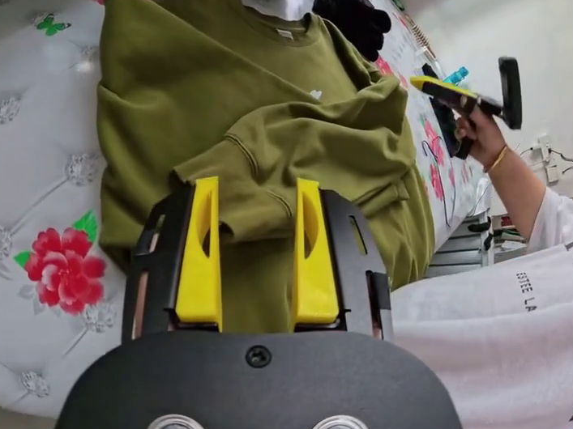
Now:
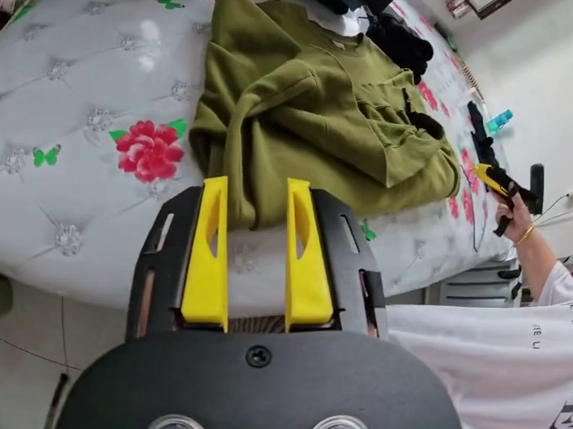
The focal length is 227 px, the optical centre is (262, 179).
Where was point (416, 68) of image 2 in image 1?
[373, 43]
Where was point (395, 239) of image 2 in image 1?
hidden
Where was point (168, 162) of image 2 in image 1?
[90, 280]
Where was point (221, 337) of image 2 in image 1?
on the gripper
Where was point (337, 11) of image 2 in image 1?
out of view
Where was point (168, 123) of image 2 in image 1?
[73, 225]
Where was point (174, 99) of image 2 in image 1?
[72, 184]
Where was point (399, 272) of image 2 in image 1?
hidden
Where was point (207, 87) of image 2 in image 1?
[107, 164]
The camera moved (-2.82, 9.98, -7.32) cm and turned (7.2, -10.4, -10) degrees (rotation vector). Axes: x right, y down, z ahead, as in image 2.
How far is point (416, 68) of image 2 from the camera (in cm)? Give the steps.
Match in image 1: (373, 43)
Lens distortion: too large to triangulate
Depth by eye ≈ 55.0 cm
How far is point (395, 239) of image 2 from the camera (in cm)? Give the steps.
Match in image 1: hidden, so can't triangulate
Depth by eye ≈ 33.8 cm
